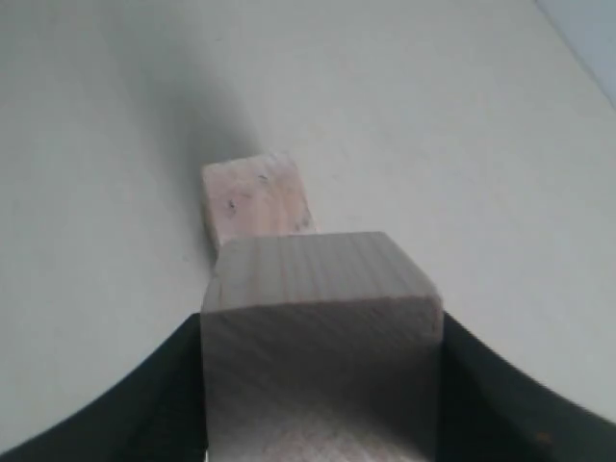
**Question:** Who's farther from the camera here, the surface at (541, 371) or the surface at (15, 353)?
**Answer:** My answer is the surface at (541, 371).

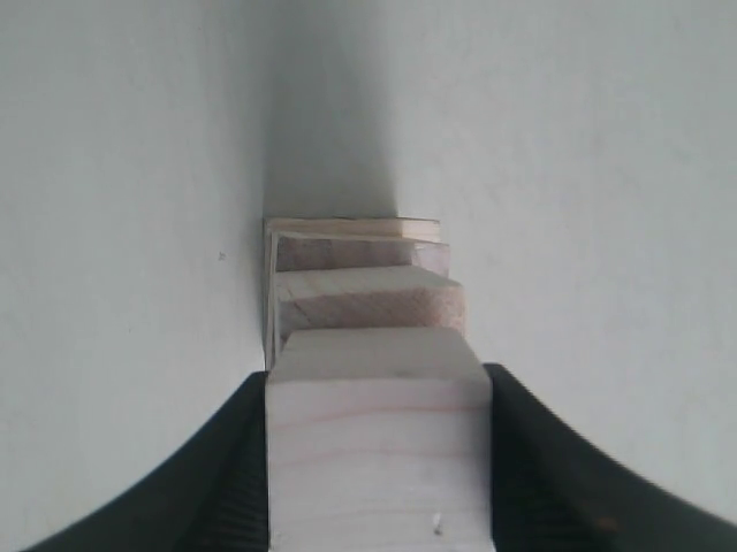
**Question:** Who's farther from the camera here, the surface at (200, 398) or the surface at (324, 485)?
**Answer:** My answer is the surface at (200, 398).

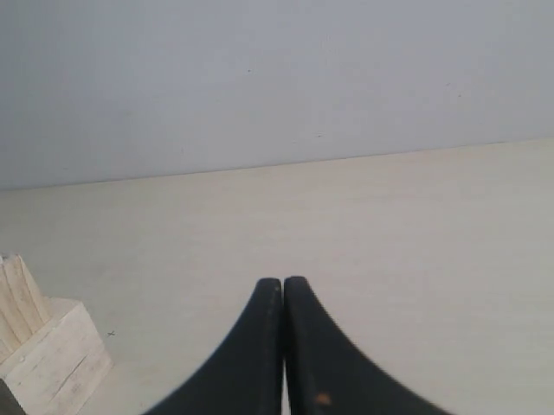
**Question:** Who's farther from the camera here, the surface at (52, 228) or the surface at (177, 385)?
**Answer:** My answer is the surface at (52, 228).

